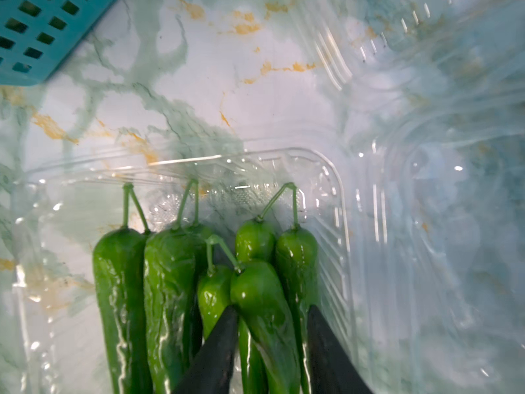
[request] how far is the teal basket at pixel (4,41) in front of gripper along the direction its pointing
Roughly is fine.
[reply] 0.07 m
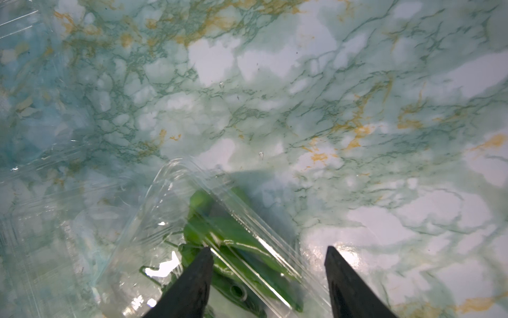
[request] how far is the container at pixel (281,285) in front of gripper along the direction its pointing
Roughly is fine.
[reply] 0.03 m
